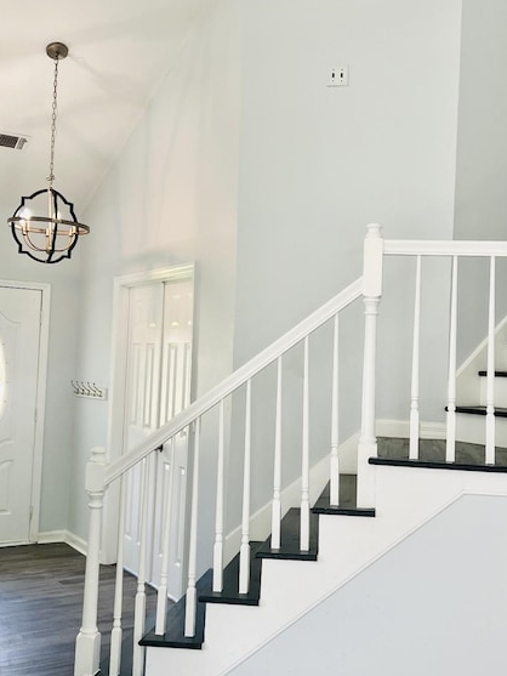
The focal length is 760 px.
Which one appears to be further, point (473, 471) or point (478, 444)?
point (478, 444)

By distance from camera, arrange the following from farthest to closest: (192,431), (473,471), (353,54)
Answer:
(353,54) > (192,431) > (473,471)

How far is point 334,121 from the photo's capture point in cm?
385

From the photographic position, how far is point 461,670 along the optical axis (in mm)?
2690

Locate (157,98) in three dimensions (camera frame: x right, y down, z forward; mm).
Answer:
(-615, -1532, 4957)

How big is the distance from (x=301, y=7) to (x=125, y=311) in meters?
2.42

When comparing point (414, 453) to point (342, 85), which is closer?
point (414, 453)

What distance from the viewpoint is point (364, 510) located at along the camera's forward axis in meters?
2.75

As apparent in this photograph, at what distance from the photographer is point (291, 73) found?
12.8 ft

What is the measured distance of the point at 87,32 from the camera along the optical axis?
4.37 m

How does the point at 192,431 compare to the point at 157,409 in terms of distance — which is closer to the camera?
the point at 192,431

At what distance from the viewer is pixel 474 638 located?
268 centimetres

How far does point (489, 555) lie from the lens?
266cm

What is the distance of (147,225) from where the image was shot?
5.02m

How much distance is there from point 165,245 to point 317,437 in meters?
1.67

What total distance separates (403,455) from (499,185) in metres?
1.68

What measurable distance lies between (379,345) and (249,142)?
4.03 ft

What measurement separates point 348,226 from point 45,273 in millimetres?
3092

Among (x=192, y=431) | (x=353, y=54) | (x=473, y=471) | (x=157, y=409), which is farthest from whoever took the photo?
(x=157, y=409)

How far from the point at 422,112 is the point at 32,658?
3.21 meters

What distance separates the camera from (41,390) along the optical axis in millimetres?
6048

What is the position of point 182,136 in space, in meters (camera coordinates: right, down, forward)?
(-0.42, -1.20, 4.58)

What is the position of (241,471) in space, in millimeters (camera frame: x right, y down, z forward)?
(-55, 659, 3780)
